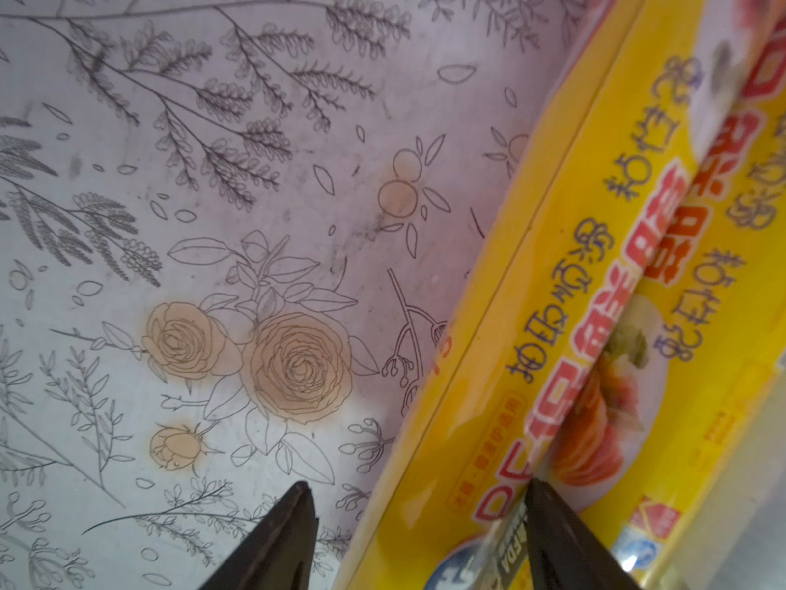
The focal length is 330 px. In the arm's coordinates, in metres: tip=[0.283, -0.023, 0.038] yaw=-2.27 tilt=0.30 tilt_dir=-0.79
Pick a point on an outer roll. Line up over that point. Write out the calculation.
Outer roll: pixel (515, 317)
Where the gripper would land: (424, 492)
Gap right in the image ≈ 0.021 m
Gap up in the image ≈ 0.051 m
Image right, in the arm's axes = (cos(yaw), sin(yaw)) = (cos(-2.27), sin(-2.27)) = (-0.644, -0.765)
Image up, in the arm's axes = (-sin(yaw), cos(yaw)) = (0.765, -0.644)
Move = gap right × image right + gap up × image up = 0.021 × (-0.644, -0.765) + 0.051 × (0.765, -0.644) = (0.025, -0.049) m
New position = tip + move = (0.283, -0.023) + (0.025, -0.049) = (0.308, -0.072) m
Distance to move = √(0.025² + (-0.049)²) = 0.055 m
Lined up before moving (within 0.02 m)? 0.055 ≥ 0.02, so no
